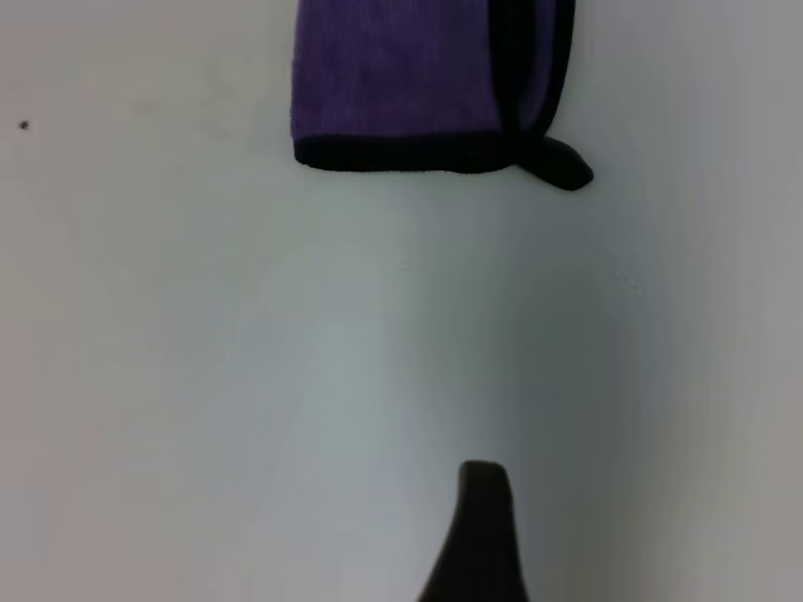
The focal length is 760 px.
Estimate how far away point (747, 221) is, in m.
0.339
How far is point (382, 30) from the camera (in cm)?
33.0
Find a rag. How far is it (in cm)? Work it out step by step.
Position in the image: (402, 75)
Endpoints: (291, 95), (560, 95)
Span in the image = 560 − 291 = 269 px
True span ≈ 11.6 cm
Depth = focal length × true span / span in the image = 760 × 11.6 / 269 = 32.8 cm
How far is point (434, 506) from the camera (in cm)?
33.9
